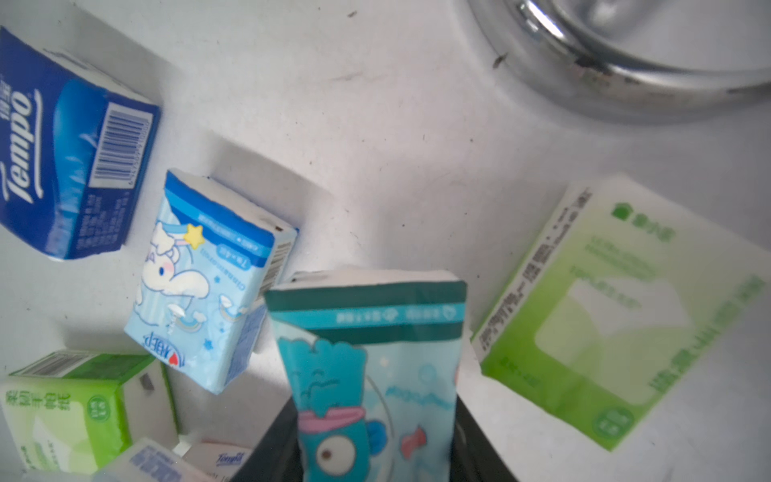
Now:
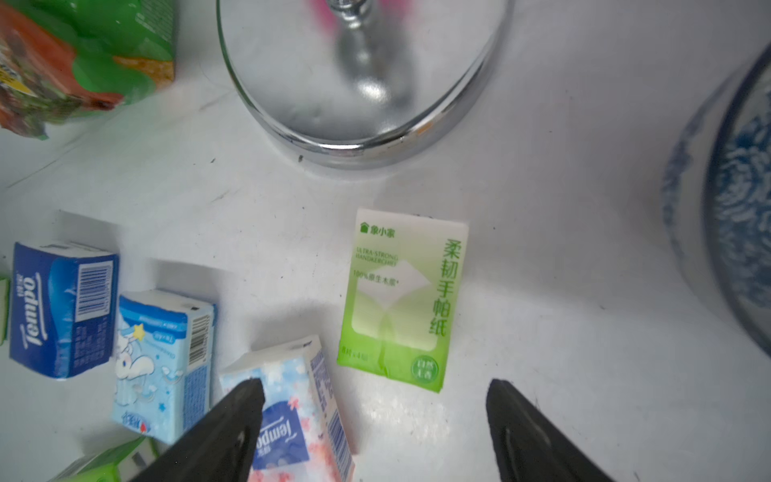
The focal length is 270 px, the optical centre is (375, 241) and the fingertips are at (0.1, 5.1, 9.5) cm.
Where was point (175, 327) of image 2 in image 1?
[255, 249]
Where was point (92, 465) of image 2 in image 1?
[86, 372]
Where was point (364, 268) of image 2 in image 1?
[594, 270]
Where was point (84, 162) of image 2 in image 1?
out of view
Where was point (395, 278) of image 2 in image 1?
[637, 300]
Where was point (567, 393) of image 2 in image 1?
out of view
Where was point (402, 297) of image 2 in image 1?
[636, 328]
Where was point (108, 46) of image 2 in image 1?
out of view
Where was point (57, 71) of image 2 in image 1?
out of view
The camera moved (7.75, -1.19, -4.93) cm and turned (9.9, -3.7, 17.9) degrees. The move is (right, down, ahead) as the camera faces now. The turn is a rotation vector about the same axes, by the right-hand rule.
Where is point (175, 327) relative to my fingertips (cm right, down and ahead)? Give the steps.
In image 1: (255, 249)
Lens distortion: small
Without the rotation = (255, 249) rotated by (-9.9, 3.7, -17.9) degrees = (287, 329)
Parallax in x = 287 - 175 = 112 px
Pixels from centre = 287 - 375 = -88 px
Depth = (focal length * move right - pixels from centre * move ahead) / parallax = (270 * 7.75 - (-88) * (-4.93)) / 112 = (2092.5 - 433.84) / 112 = 1658.66 / 112 = 14.8 cm
Right of the camera ~ -10.9 cm
Down from the camera ~ 4.4 cm
Offset = (right, down, depth) - fingertips = (-10.9, 4.4, 14.8) - (0.1, 5.1, 9.5) = (-11.0, -0.7, 5.3) cm
Between the fingers? no
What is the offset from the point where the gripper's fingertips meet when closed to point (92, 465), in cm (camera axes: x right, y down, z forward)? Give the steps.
In image 1: (86, 372)
Lens distortion: small
Without the rotation = (86, 372) rotated by (-9.9, 3.7, -17.9) degrees = (150, 514)
Parallax in x = 150 - 92 = 58 px
Pixels from centre = 150 - 375 = -225 px
Depth = (focal length * move right - pixels from centre * move ahead) / parallax = (270 * 7.75 - (-225) * (-4.93)) / 58 = (2092.5 - 1109.25) / 58 = 983.25 / 58 = 17.0 cm
Right of the camera ~ -17.8 cm
Down from the camera ~ 13.2 cm
Offset = (right, down, depth) - fingertips = (-17.8, 13.2, 17.0) - (0.1, 5.1, 9.5) = (-17.9, 8.1, 7.5) cm
Between the fingers? no
